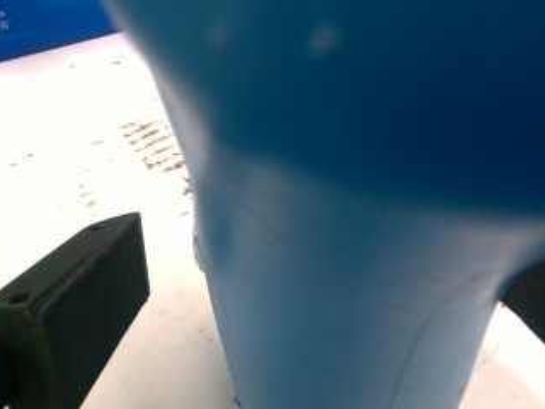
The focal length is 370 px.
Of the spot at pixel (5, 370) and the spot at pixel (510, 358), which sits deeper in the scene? spot at pixel (510, 358)
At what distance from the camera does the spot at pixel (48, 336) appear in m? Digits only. 0.062
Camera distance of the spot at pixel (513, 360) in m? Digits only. 0.145
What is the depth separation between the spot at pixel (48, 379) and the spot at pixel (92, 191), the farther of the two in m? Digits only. 0.165
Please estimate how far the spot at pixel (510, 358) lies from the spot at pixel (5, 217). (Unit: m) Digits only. 0.264
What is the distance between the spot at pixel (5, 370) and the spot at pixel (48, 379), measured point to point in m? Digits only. 0.006
